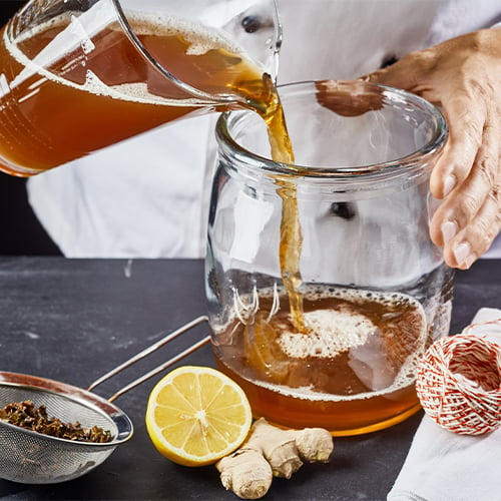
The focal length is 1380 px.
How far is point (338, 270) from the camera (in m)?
0.877
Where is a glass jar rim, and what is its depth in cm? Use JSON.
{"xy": [340, 170], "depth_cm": 78.7}
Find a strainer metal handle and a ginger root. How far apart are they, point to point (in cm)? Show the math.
Strainer metal handle: at (148, 353), depth ~ 89.4 cm
Ginger root: at (272, 457), depth ~ 80.6 cm
Offset across the image ~ 9.5 cm
Depth offset = 89.4 - 80.6 = 8.8 cm
Total distance = sqrt(offset across the image**2 + depth offset**2) = sqrt(9.5**2 + 8.8**2) = 12.9 cm
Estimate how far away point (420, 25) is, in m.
1.032
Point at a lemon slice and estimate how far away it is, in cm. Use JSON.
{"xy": [197, 416], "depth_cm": 83.2}
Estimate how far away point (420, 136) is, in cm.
87.2
